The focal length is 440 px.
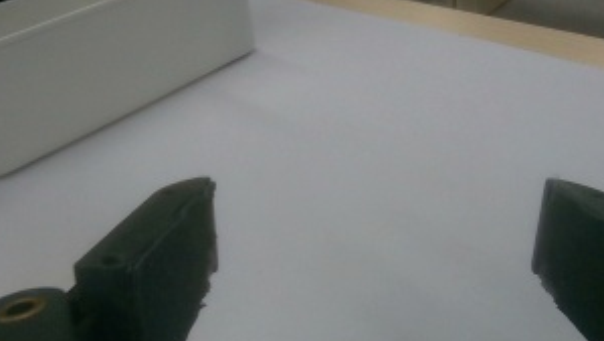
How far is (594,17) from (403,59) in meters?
1.909

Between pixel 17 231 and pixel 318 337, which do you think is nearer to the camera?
pixel 318 337

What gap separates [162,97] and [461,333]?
0.325 m

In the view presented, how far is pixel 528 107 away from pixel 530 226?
0.118 meters

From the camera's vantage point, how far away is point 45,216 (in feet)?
1.019

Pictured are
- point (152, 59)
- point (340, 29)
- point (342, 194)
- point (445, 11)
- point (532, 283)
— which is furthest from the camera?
point (445, 11)

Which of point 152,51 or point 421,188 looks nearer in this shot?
point 421,188

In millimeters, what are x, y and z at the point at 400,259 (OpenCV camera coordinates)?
(54, 48, 233)

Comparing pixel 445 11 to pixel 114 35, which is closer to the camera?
pixel 114 35

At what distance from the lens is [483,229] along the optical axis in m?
0.237

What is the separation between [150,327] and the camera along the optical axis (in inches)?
2.74

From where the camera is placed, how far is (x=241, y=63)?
1.436 ft

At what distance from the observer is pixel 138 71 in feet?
1.252

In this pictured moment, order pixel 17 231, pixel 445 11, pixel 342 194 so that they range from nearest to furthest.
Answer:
pixel 342 194
pixel 17 231
pixel 445 11

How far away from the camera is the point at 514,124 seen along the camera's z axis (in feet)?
0.989

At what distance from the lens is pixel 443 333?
197 mm

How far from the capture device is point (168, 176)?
1.059 ft

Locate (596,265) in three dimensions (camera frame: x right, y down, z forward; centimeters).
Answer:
(5.3, 1.7, 7.5)

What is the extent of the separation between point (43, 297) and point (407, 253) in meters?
0.196

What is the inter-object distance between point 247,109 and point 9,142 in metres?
0.178

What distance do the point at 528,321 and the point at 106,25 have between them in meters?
0.350

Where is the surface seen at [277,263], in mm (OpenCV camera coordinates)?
(-13, 52, 246)

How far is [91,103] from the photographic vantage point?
370 mm
